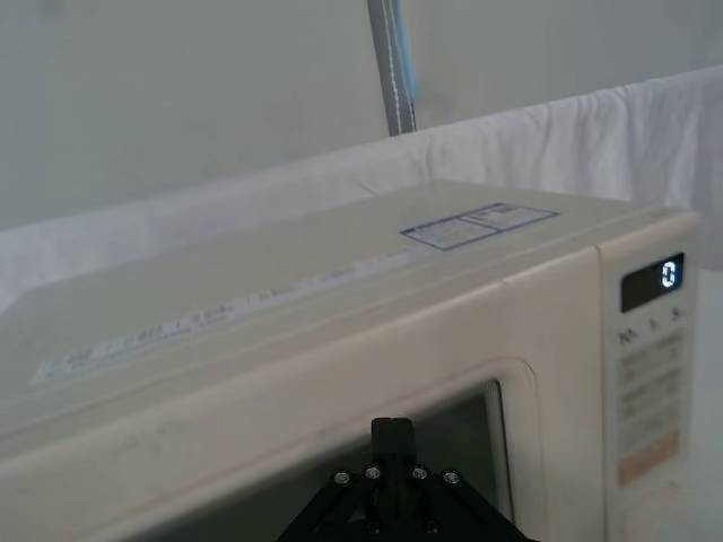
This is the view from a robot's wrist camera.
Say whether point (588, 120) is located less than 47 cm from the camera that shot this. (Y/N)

N

